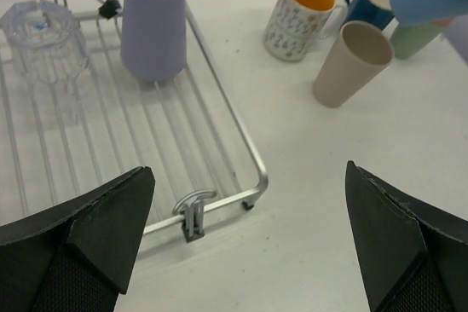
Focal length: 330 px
Suppose the frame were flipped horizontally; would the lilac cup located at (153, 18) then be rightward of the beige cup located at (354, 63)?
Answer: yes
If this photo were rotated 180 degrees, would the lilac cup located at (153, 18) end up to the right or left of the beige cup located at (354, 63)?
Answer: right
